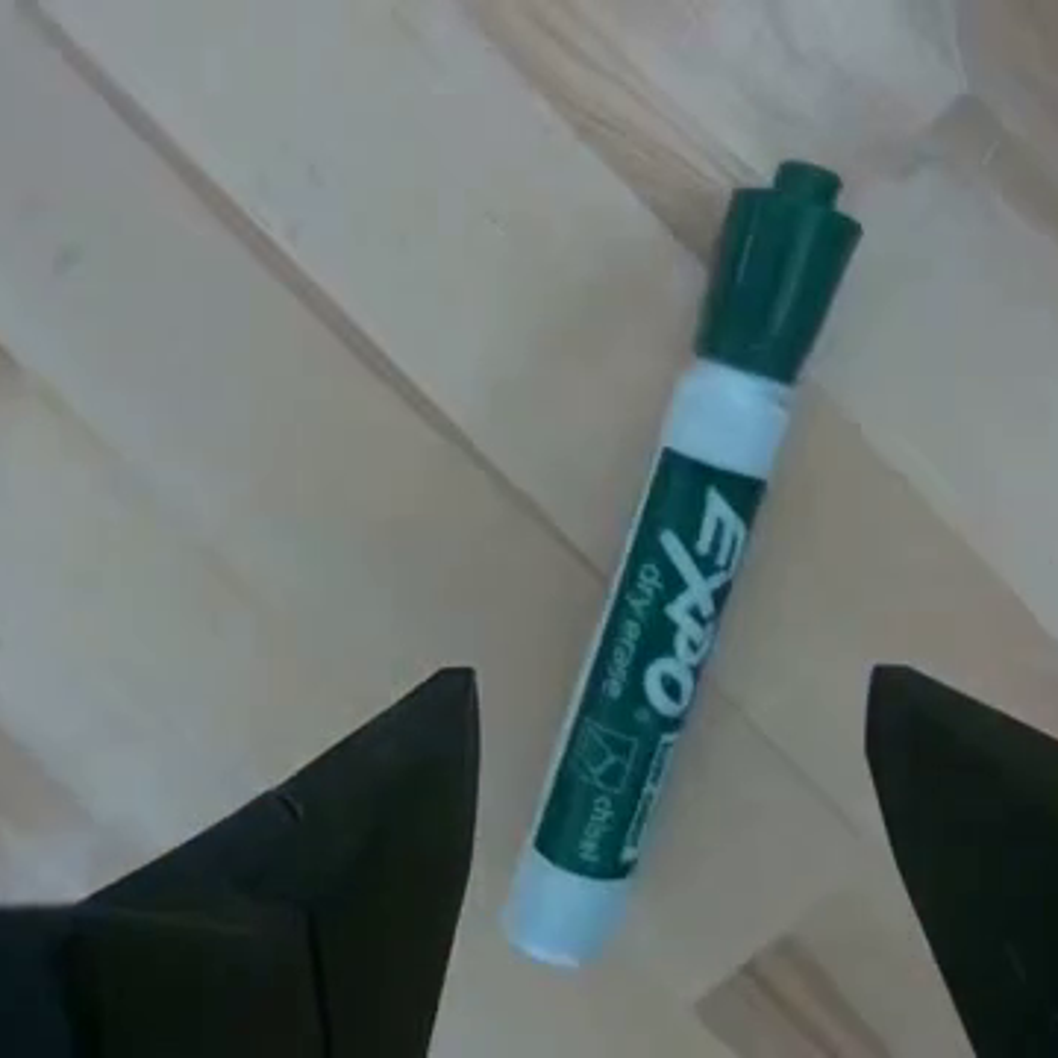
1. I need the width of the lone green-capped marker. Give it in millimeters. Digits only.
16
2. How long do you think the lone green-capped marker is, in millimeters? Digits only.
125
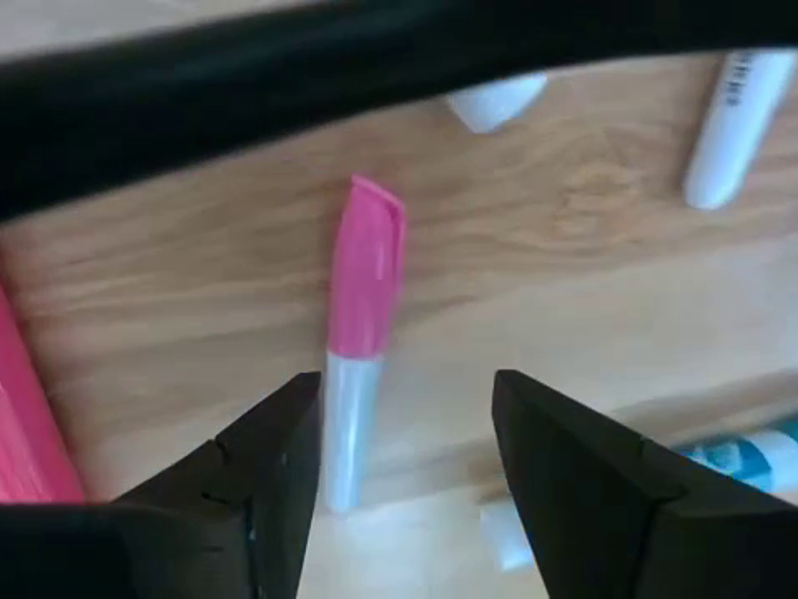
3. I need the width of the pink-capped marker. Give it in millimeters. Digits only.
13
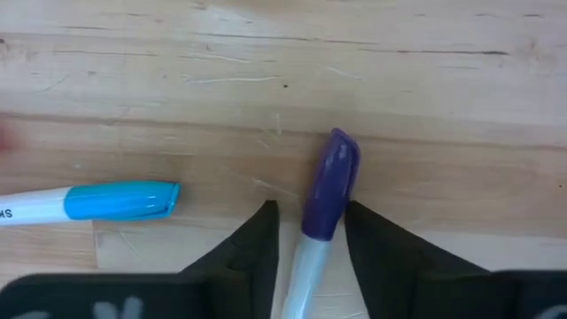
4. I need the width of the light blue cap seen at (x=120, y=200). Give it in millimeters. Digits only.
13
